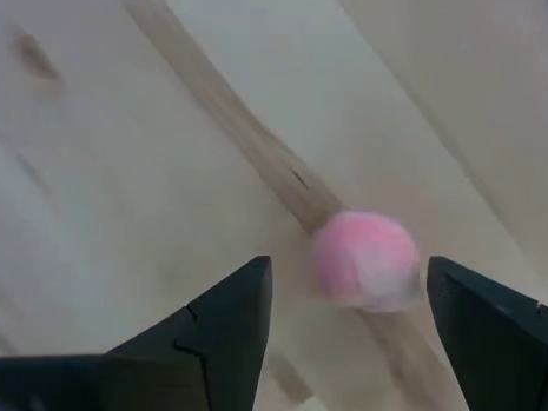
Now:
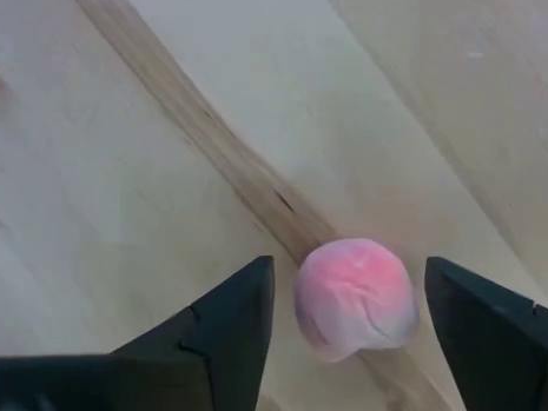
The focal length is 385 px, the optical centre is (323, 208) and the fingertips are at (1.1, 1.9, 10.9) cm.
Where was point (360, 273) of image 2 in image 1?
[368, 247]
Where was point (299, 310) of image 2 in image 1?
[312, 274]
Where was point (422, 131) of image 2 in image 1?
[424, 121]
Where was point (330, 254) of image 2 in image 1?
[341, 229]
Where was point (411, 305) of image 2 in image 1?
[414, 274]
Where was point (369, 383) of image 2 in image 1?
[371, 341]
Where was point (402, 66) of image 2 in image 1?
[404, 61]
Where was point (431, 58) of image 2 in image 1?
[430, 55]
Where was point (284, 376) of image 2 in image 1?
[295, 332]
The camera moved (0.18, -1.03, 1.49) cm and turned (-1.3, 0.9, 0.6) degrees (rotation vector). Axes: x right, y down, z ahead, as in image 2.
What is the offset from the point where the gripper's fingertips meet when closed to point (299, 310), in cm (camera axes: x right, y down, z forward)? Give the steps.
Same point in image 1: (312, 274)
Lens distortion: small
Corrected for the turn = (312, 274) rotated by (1.3, -0.9, -0.6) degrees = (307, 265)
Disparity in y = 265 - 310 = -45 px
Pixels from centre = 265 - 208 = 57 px
Depth = (focal length * move down - pixels from centre * move ahead) / disparity = (385 * (-1.03) - 57 * 1.49) / (-45) = (-396.55 - 84.93) / (-45) = -481.48 / (-45) = 10.7 cm
Right of the camera = (x - centre x) * depth / focal length = (299 - 323) * 10.7 / 385 = -0.7 cm
Down from the camera = (y - centre y) * depth / focal length = (310 - 208) * 10.7 / 385 = 2.8 cm
Offset = (right, down, depth) - fingertips = (-0.7, 2.8, 10.7) - (1.1, 1.9, 10.9) = (-1.8, 0.9, -0.2) cm
Would closing now pinch that exact spot? yes
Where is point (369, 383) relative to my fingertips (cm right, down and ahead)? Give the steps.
Same point in image 1: (371, 341)
Lens distortion: small
Corrected for the turn = (371, 341) rotated by (1.3, -0.9, -0.6) degrees = (366, 331)
Disparity in y = 331 - 383 = -52 px
Pixels from centre = 331 - 208 = 123 px
Depth = (focal length * move down - pixels from centre * move ahead) / disparity = (385 * (-1.03) - 123 * 1.49) / (-52) = (-396.55 - 183.27) / (-52) = -579.82 / (-52) = 11.2 cm
Right of the camera = (x - centre x) * depth / focal length = (369 - 323) * 11.2 / 385 = 1.3 cm
Down from the camera = (y - centre y) * depth / focal length = (383 - 208) * 11.2 / 385 = 5.1 cm
Offset = (right, down, depth) - fingertips = (1.3, 5.1, 11.2) - (1.1, 1.9, 10.9) = (0.2, 3.2, 0.3) cm
Would closing now pinch that exact spot? no
